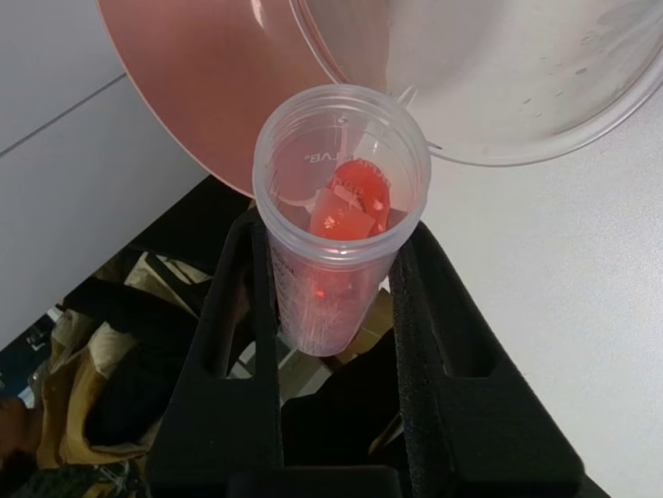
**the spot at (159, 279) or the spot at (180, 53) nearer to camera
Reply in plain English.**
Looking at the spot at (159, 279) and the spot at (180, 53), what sits nearer the lens is the spot at (180, 53).

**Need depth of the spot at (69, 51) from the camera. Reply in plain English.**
From the lens, the spot at (69, 51) is about 32.9cm away.

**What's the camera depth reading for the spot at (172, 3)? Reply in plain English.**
The range from the camera to the spot at (172, 3) is 25.2cm.

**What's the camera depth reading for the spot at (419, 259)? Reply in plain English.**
The spot at (419, 259) has a depth from the camera of 10.7cm.

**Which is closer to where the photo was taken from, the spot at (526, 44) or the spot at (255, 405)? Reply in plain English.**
Looking at the spot at (526, 44) and the spot at (255, 405), what sits nearer the lens is the spot at (255, 405).

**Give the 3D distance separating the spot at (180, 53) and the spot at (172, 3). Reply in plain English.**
distance from the spot at (180, 53) to the spot at (172, 3) is roughly 2.5cm

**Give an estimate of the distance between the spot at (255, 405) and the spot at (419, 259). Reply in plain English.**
Between the spot at (255, 405) and the spot at (419, 259), the distance is 4.8cm.

